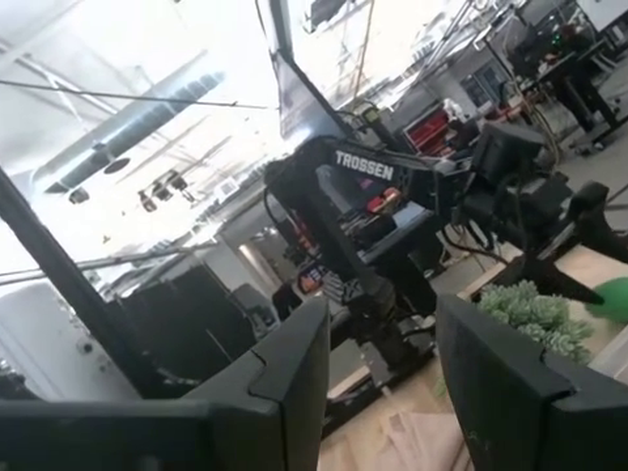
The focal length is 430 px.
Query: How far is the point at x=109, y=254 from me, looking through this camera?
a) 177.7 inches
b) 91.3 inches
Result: a) 177.7 inches
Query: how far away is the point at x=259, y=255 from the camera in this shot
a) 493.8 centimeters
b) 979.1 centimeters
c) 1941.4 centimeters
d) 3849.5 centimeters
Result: a) 493.8 centimeters
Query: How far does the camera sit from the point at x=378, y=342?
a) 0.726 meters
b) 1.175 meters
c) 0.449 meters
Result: a) 0.726 meters
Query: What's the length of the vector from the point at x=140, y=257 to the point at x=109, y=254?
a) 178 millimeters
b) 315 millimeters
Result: b) 315 millimeters
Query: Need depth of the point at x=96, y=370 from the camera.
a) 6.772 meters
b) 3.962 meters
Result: b) 3.962 meters
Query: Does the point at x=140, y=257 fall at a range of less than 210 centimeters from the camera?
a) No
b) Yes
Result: a) No
